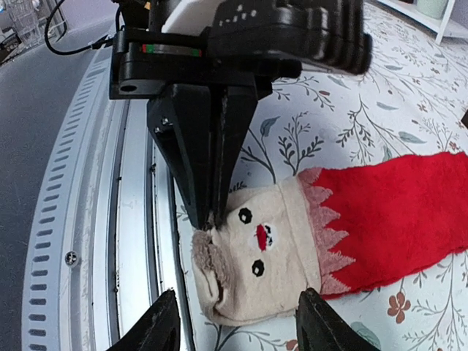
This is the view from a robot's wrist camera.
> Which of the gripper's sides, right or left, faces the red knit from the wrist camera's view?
right
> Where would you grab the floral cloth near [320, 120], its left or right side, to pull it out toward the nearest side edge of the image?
right
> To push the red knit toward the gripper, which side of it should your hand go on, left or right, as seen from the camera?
right
